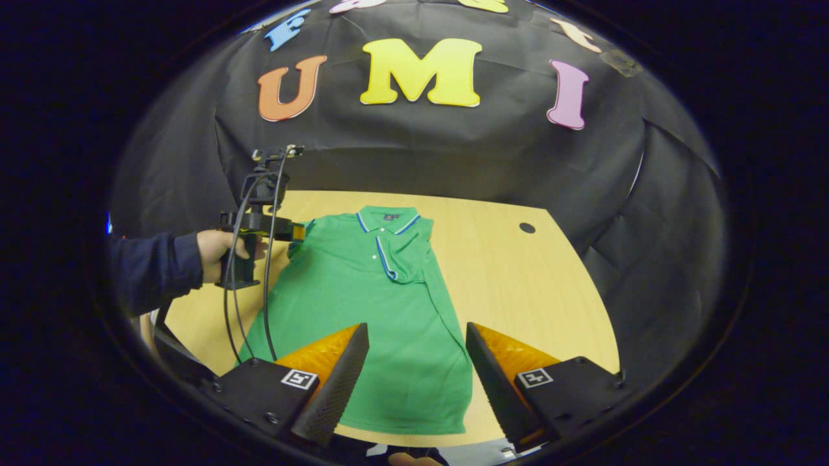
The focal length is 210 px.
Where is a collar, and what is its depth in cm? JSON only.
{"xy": [401, 224], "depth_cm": 56.2}
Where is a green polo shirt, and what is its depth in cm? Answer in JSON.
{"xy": [361, 276], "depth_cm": 40.6}
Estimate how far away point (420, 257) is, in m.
0.45
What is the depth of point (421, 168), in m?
0.63
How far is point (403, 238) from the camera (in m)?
0.51
